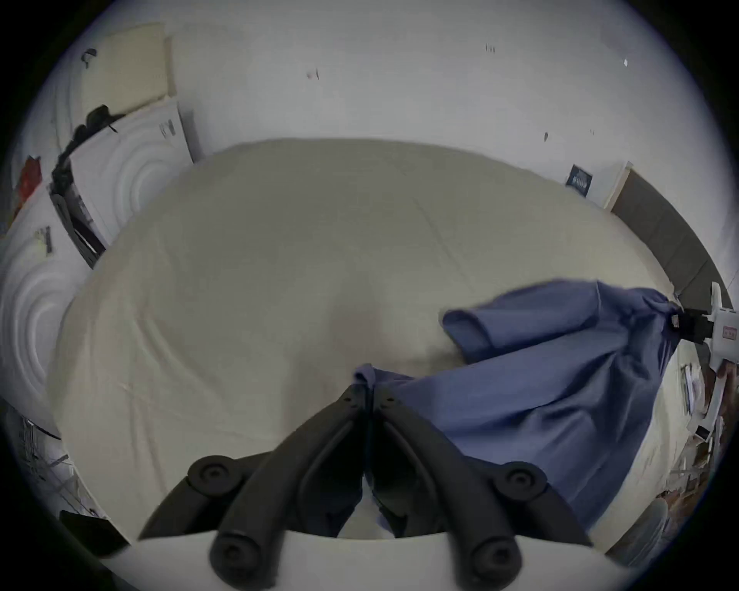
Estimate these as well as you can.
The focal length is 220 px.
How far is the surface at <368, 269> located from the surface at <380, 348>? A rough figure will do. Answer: 9 centimeters
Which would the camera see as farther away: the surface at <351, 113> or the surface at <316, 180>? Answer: the surface at <351, 113>
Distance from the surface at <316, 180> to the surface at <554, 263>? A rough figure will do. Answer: 47 centimeters
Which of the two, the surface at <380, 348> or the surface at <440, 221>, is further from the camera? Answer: the surface at <440, 221>
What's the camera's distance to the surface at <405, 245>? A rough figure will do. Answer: 27 centimeters
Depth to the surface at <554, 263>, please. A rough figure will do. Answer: 28 centimeters
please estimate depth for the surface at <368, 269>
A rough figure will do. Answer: 24 centimeters
